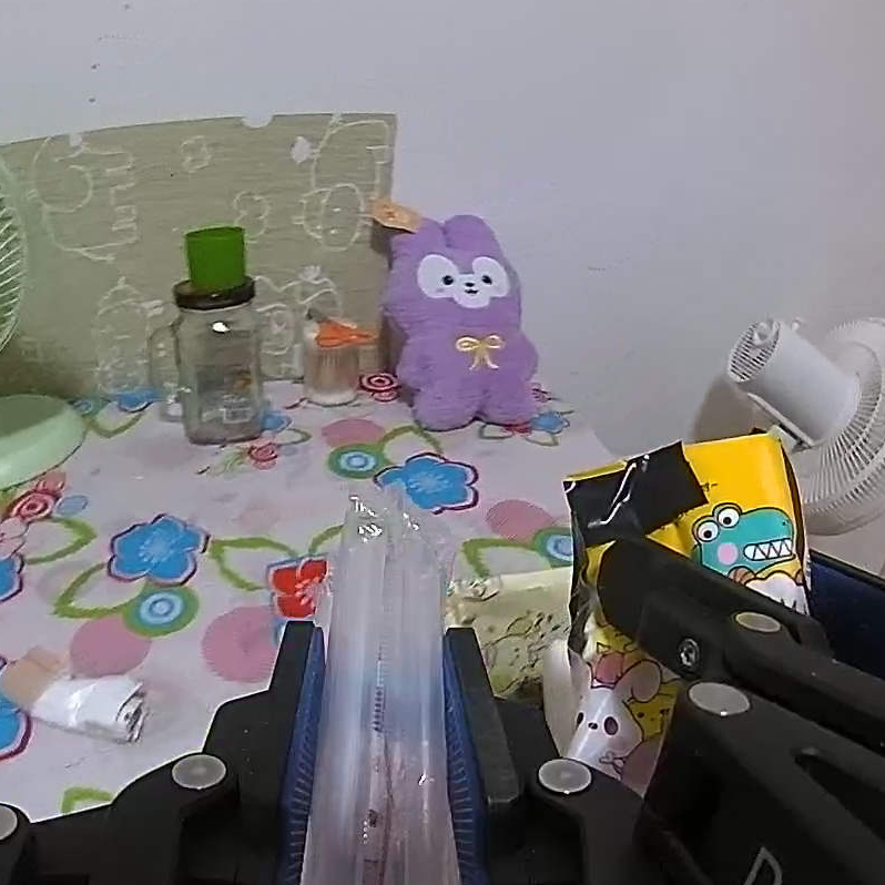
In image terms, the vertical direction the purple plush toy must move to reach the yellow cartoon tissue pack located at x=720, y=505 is down.
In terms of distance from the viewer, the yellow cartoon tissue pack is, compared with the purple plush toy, closer.
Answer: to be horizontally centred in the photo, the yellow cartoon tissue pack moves left.
